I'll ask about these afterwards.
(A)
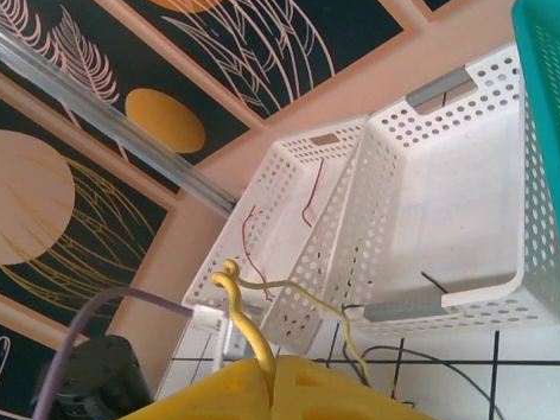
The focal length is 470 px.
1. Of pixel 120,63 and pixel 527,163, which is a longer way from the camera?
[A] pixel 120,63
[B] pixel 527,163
A
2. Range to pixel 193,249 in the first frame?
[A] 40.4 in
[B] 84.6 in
A
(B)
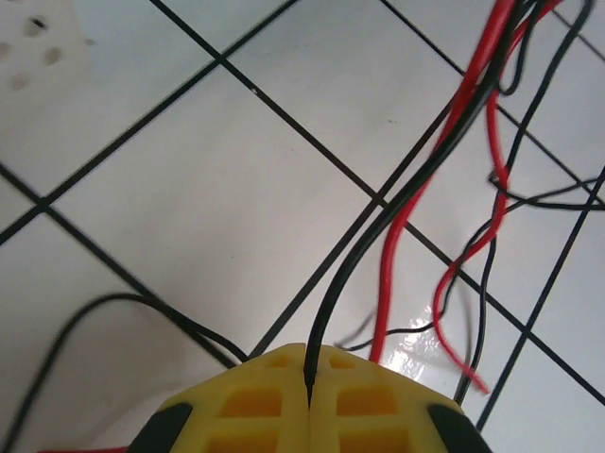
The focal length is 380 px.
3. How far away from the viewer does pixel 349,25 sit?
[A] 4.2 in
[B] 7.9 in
B
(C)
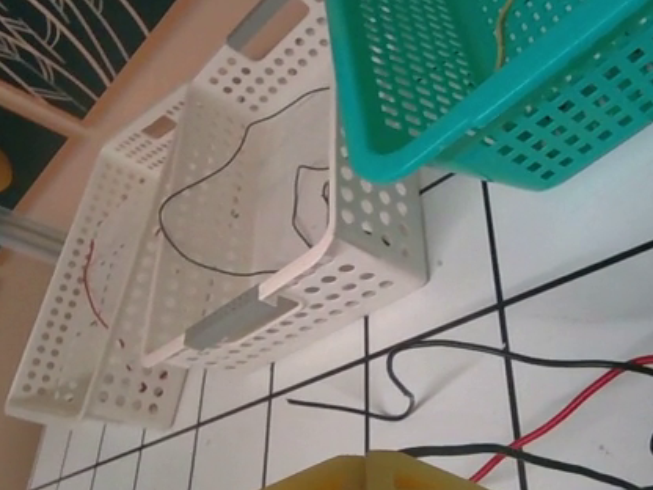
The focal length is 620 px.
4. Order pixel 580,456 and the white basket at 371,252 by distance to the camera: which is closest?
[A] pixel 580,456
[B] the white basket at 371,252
A
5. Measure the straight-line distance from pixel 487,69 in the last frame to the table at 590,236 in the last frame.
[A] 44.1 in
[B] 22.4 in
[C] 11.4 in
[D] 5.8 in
D
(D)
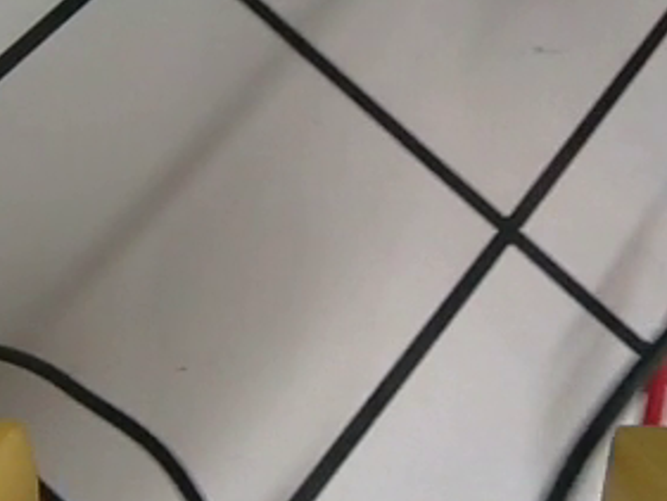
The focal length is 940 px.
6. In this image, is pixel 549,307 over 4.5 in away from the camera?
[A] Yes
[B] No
A
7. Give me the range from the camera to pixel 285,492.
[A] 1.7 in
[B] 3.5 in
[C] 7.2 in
C
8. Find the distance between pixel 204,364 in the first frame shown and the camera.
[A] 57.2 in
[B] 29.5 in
B
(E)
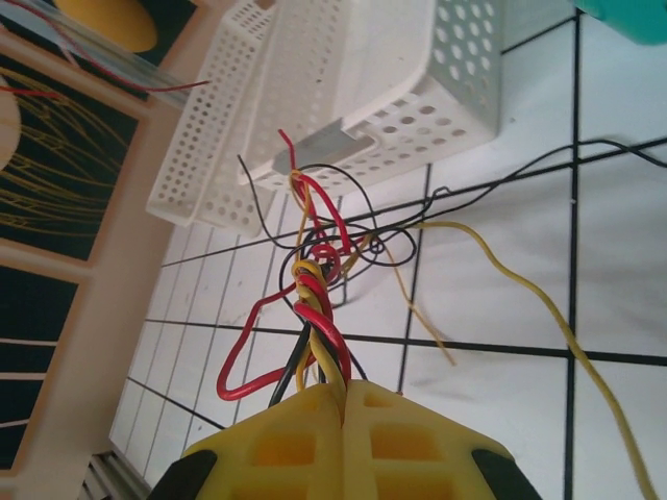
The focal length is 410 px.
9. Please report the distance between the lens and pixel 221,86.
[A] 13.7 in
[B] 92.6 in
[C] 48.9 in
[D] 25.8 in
D
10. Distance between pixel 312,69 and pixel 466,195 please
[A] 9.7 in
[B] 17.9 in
A
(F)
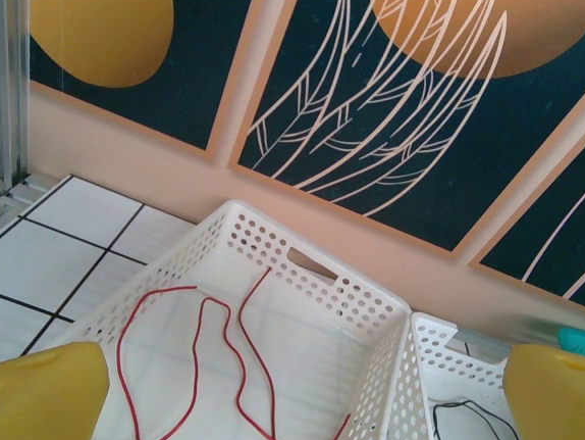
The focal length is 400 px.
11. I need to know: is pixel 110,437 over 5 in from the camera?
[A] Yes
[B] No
A
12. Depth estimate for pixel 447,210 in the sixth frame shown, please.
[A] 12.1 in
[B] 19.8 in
B
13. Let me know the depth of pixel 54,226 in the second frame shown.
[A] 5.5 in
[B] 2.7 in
A
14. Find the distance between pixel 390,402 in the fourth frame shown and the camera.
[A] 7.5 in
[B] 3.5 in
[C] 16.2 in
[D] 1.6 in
A
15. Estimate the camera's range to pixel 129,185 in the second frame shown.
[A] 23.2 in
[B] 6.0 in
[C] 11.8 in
B
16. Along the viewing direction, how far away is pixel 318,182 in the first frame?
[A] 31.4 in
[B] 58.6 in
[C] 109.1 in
A
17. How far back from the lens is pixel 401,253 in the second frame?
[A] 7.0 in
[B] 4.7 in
A
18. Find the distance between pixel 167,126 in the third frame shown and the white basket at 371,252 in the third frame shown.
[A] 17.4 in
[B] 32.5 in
A
